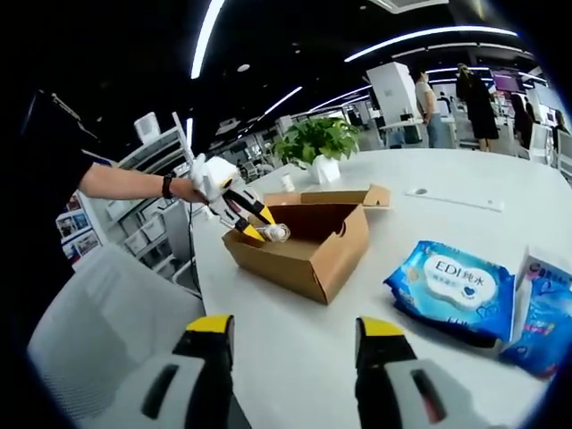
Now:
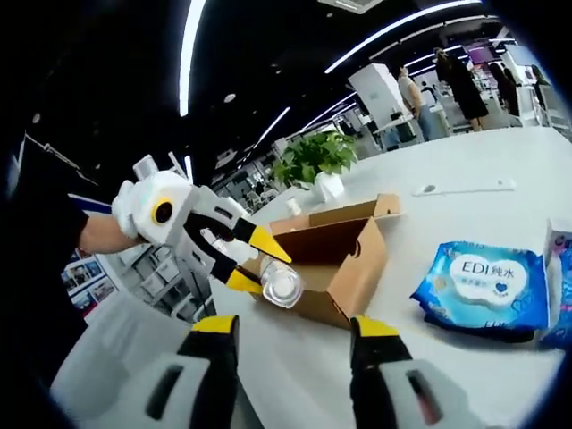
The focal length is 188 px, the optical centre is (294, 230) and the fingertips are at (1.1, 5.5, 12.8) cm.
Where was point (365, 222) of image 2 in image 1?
[353, 208]
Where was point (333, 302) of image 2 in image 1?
[313, 272]
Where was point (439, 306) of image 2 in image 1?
[408, 294]
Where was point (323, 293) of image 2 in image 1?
[305, 262]
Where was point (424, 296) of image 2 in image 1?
[396, 283]
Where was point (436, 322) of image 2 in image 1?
[404, 309]
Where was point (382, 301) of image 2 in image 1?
[358, 282]
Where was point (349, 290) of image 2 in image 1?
[328, 265]
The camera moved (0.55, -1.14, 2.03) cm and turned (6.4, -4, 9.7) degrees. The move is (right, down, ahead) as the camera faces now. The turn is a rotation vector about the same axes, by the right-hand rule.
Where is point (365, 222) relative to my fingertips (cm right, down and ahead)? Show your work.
Match in image 1: (353, 208)
Lens distortion: small
With the camera's turn undone = (353, 208) rotated by (-6.4, 4, -9.7) degrees = (364, 218)
Shift in y = 218 - 222 = -4 px, too small to triangulate
Estimated depth: about 29.8 cm
Right of the camera: about 11.8 cm
Down from the camera: about -1.2 cm
Offset = (right, down, depth) - fingertips = (11.8, -1.2, 29.8) - (1.1, 5.5, 12.8) = (10.7, -6.7, 17.0) cm
Would the fingertips close on that exact spot? no
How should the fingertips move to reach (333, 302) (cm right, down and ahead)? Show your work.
Match in image 1: (313, 272)
Lens distortion: too large to triangulate
Estimated depth: about 20.6 cm
Right of the camera: about 4.6 cm
Down from the camera: about 8.5 cm
Offset = (right, down, depth) - fingertips = (4.6, 8.5, 20.6) - (1.1, 5.5, 12.8) = (3.5, 3.0, 7.8) cm
Would the fingertips close on that exact spot? no
